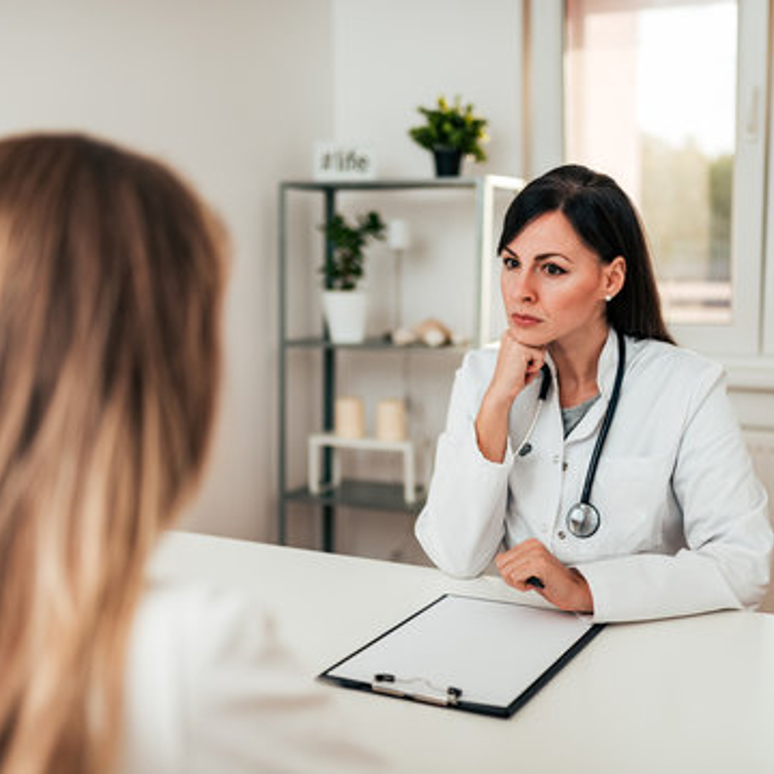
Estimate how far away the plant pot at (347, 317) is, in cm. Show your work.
Opposite edges: (344, 290), (344, 344)
Actual span ≈ 16.2 cm
Apparent span = 344 − 290 = 54 px
Focal length ≈ 1010 px
Depth = focal length × actual span / apparent span = 1010 × 16.2 / 54 = 303.0 cm
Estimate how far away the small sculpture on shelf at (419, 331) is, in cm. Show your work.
Opposite edges: (390, 334), (453, 334)
Actual span ≈ 18.7 cm
Apparent span = 453 − 390 = 63 px
Depth = focal length × actual span / apparent span = 1010 × 18.7 / 63 = 299.8 cm
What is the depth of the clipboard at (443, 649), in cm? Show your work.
Opposite edges: (318, 677), (604, 626)
Actual span ≈ 36.3 cm
Apparent span = √((604 − 318)² + (677 − 626)²) = 291 px
Depth = focal length × actual span / apparent span = 1010 × 36.3 / 291 = 126.0 cm
